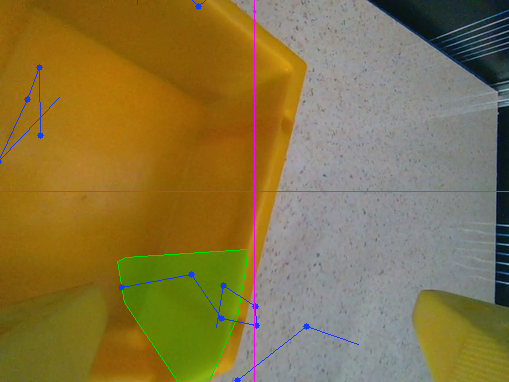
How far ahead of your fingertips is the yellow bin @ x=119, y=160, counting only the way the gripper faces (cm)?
8.8
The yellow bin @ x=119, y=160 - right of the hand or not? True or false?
False.
